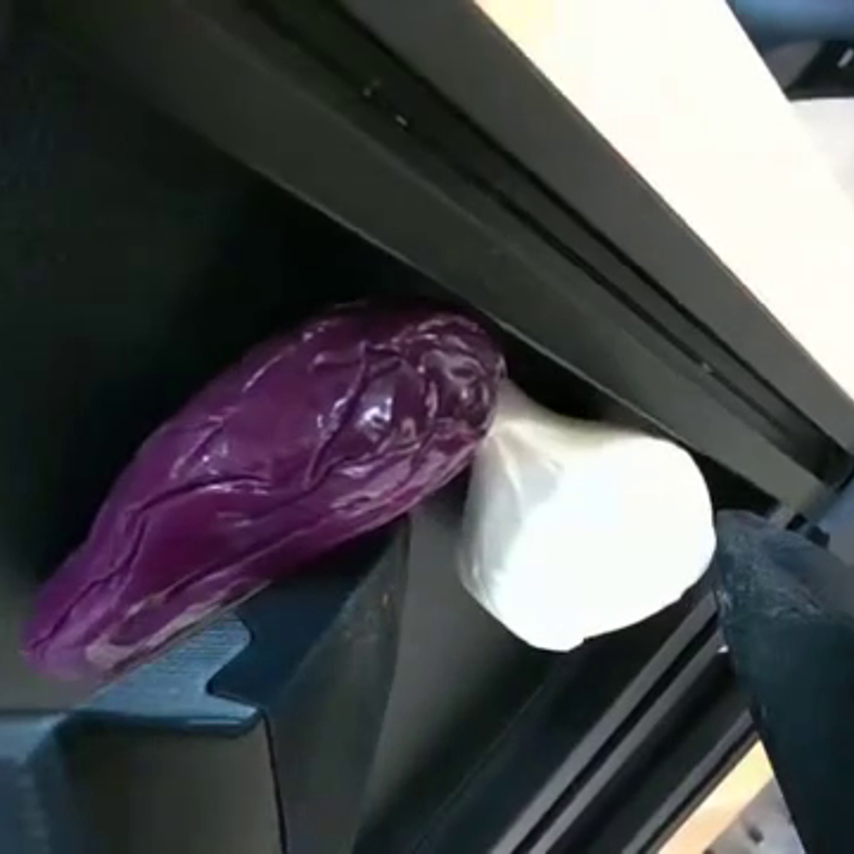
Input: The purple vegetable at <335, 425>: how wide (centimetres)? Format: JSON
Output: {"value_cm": 2.1}
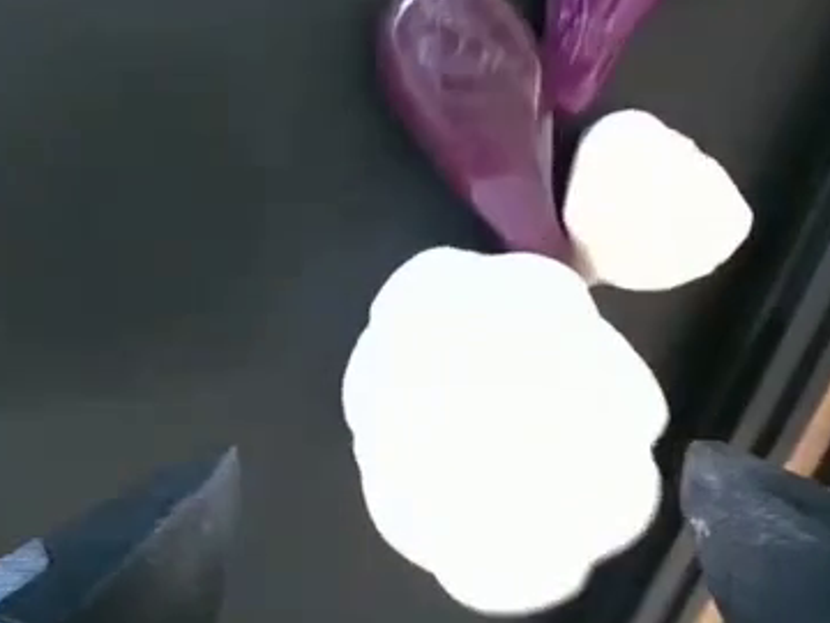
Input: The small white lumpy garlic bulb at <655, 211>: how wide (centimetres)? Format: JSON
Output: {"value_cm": 3.5}
